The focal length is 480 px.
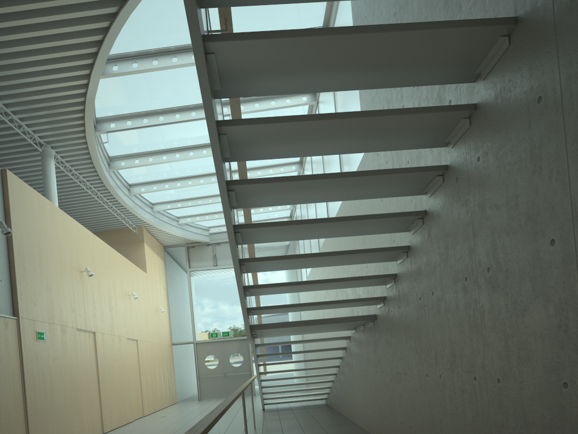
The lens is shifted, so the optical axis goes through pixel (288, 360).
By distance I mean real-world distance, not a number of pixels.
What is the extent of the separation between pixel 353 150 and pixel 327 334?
7.29m

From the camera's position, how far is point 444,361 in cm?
366

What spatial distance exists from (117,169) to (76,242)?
2.57 metres

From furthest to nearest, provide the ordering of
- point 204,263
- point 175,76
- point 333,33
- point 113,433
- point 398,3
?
1. point 204,263
2. point 113,433
3. point 175,76
4. point 398,3
5. point 333,33

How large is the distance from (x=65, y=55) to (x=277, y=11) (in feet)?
9.66

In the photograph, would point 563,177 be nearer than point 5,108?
Yes

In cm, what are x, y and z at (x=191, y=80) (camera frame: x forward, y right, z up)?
(806, -165, 470)

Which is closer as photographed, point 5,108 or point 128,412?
point 5,108

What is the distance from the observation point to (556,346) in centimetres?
223

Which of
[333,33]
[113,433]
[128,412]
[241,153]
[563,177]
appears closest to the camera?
[563,177]

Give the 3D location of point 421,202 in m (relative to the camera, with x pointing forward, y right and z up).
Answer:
(3.84, 1.07, 1.27)

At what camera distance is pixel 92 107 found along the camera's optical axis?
7.44m

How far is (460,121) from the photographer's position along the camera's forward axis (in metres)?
2.92

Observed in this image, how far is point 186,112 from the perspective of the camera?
8.94m

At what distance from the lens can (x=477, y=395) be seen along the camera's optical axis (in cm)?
313

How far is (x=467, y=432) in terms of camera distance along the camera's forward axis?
3350mm

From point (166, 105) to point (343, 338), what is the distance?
17.7 ft

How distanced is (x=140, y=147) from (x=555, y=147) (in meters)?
9.85

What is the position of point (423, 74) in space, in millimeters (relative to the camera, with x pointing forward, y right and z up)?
(2664, 748, 1589)

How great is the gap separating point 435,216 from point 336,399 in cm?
651

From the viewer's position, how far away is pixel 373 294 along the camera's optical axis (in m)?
5.76

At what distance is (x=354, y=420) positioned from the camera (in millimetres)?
7883

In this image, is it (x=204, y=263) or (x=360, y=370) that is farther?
(x=204, y=263)
